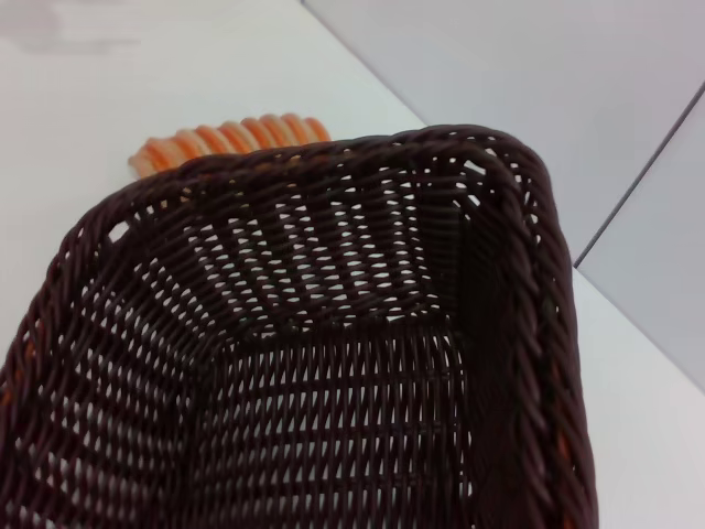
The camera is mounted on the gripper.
<question>What is the distance between the camera and the basket near (329, 364)?</question>
<answer>39.8cm.</answer>
<question>Can you tell if point (486, 77) is more than 70cm away from the camera? (Y/N)</question>
<answer>N.</answer>
<question>Report the depth value at point (7, 52).</question>
<answer>54.4cm.</answer>
